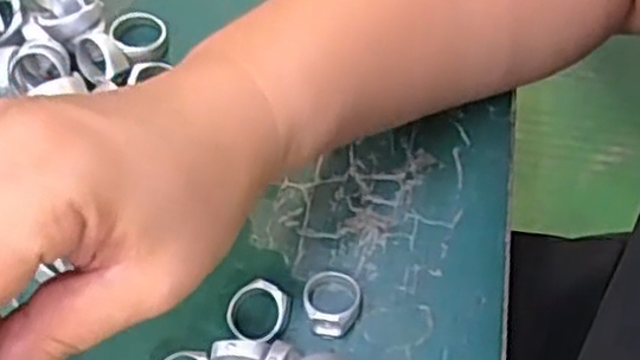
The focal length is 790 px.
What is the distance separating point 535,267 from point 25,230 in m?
0.327

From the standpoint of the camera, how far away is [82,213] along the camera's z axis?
0.191m

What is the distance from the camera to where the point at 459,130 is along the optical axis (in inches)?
12.83

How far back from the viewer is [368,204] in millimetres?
315

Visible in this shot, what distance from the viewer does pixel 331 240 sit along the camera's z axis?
31.0 cm

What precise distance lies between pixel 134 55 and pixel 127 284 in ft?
0.497

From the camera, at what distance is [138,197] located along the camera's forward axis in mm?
199

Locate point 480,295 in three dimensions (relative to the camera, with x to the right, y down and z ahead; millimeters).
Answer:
(61, 44, 298)

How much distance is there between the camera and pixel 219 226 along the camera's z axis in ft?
0.719

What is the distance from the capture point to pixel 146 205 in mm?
201

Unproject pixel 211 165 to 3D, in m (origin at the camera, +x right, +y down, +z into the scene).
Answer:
(-0.029, -0.004, 0.215)

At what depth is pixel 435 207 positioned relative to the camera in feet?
1.027

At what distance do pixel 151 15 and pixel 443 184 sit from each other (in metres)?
0.147

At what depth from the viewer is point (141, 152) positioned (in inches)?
7.86

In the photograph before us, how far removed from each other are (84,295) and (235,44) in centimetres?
9.0

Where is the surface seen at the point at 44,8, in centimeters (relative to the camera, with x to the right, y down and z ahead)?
(-11.9, -7.3, 35.6)
